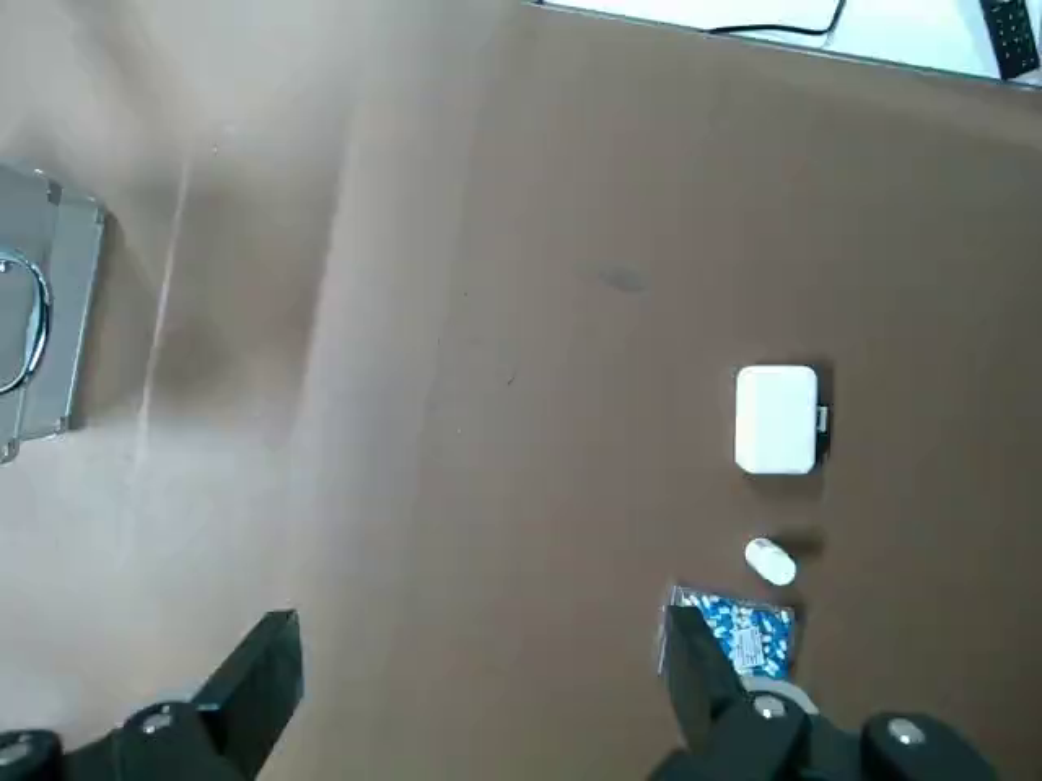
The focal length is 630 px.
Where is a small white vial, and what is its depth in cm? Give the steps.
Location: (766, 557)
Endpoints: (750, 541), (790, 582)
Span in the image = √((790 − 750)² + (582 − 541)²) = 57 px
Physical span ≈ 5.7 cm
Distance = focal length × physical span ÷ span in the image = 630 × 5.7 ÷ 57 = 63.0 cm
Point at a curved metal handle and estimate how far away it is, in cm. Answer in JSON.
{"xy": [12, 259], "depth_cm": 50.2}
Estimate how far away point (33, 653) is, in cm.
67.7
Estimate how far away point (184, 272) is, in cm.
65.5
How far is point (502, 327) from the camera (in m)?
0.655
